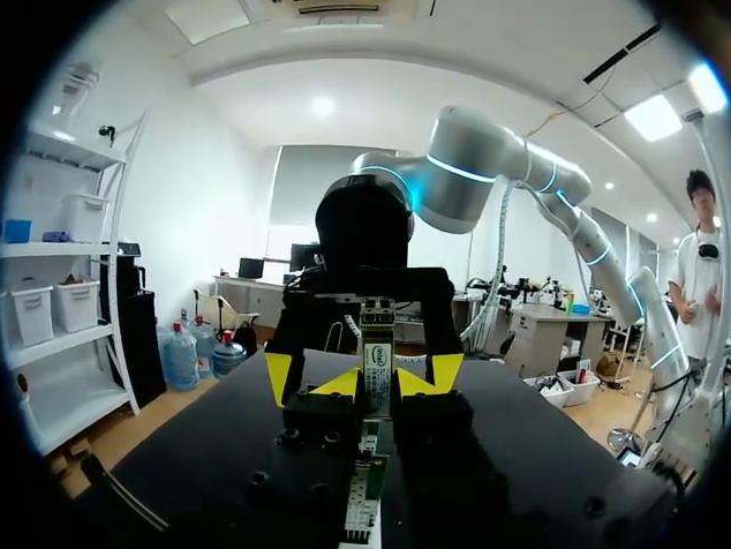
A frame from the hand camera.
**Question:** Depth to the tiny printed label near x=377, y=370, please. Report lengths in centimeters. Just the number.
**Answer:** 10.3

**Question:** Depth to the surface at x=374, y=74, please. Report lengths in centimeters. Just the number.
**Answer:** 150.8

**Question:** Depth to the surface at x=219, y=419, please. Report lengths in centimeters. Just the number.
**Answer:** 27.5

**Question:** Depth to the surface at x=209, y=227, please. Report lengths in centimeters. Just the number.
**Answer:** 222.9

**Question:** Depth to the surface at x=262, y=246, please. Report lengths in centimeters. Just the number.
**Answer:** 307.9

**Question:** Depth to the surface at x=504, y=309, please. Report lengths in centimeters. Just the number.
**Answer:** 200.2

